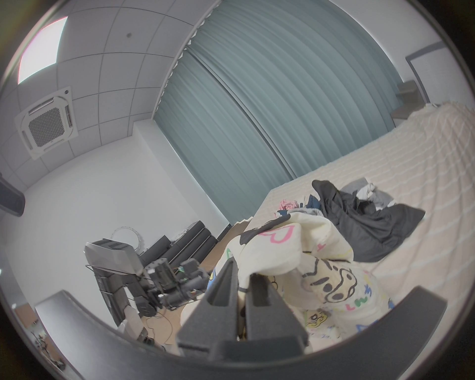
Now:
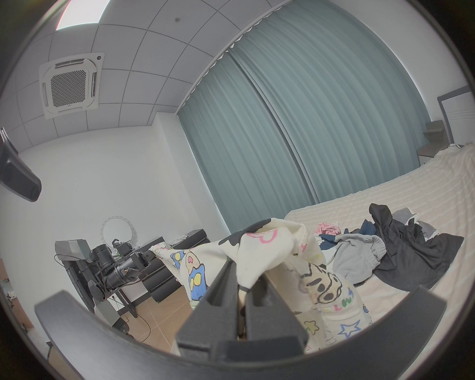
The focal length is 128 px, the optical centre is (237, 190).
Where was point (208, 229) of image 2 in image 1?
[205, 219]
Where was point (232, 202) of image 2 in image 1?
[221, 191]
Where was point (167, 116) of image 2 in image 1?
[144, 123]
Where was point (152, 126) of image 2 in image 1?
[133, 136]
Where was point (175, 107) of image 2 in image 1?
[150, 113]
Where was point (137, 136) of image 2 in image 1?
[121, 149]
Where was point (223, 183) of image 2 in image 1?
[209, 175]
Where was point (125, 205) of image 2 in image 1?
[126, 215]
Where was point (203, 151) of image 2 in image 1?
[185, 149]
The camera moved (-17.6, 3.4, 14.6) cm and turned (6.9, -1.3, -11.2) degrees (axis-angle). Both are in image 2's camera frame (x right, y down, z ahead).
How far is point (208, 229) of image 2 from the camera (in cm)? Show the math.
In image 1: (205, 219)
Lens distortion: small
With the camera's turn undone = (205, 219) rotated by (-6.9, 1.3, 11.2) degrees = (200, 229)
Disparity in x = 200 - 208 = -8 px, too small to triangulate
Depth by eye ≈ 211.8 cm
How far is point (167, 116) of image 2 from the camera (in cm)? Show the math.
In image 1: (144, 123)
Lens distortion: too large to triangulate
Depth by eye ≈ 216.1 cm
